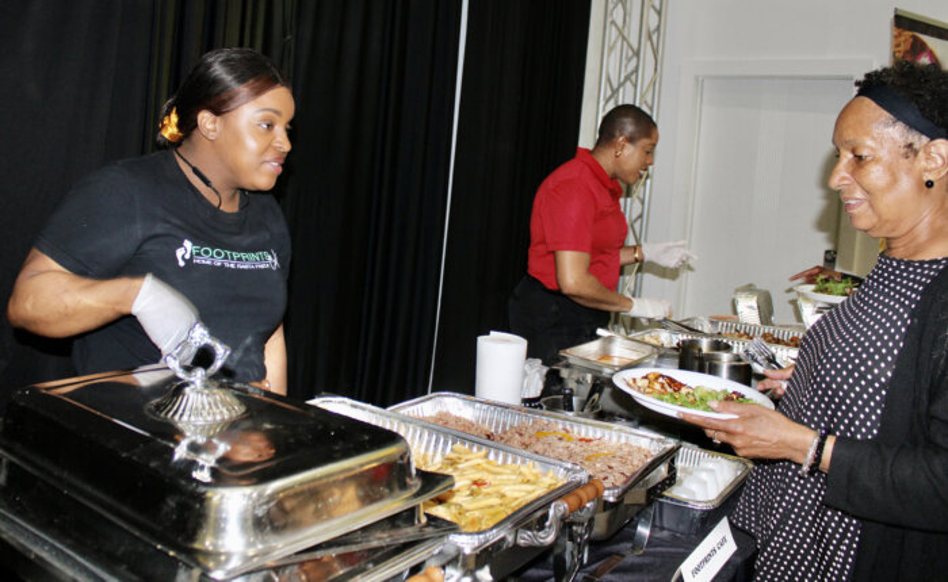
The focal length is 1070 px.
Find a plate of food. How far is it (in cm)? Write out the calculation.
Location: (684, 391)
Edges: (612, 382), (772, 402)
Apparent size = sqrt((772 - 612)^2 + (402 - 382)^2) = 161 px
Real size: about 26.6 cm
Depth = focal length * real size / apparent size = 1070 * 26.6 / 161 = 176.8 cm
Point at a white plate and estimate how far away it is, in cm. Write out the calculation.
Location: (691, 382)
Edges: (612, 382), (772, 402)
Apparent size = sqrt((772 - 612)^2 + (402 - 382)^2) = 161 px
Real size: about 27.8 cm
Depth = focal length * real size / apparent size = 1070 * 27.8 / 161 = 184.8 cm
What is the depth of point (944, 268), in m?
1.412
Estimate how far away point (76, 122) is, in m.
1.977
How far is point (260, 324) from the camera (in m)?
1.704
